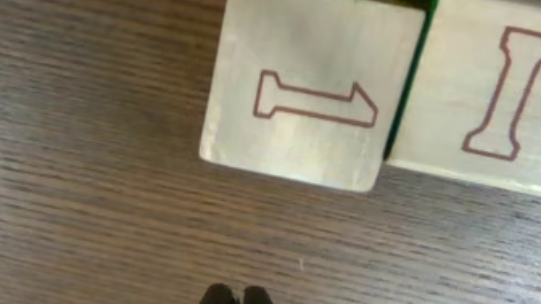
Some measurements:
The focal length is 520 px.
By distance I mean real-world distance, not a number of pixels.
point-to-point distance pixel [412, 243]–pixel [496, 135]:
0.048 m
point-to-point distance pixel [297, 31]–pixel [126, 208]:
0.067 m
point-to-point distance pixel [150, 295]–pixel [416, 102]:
0.085 m
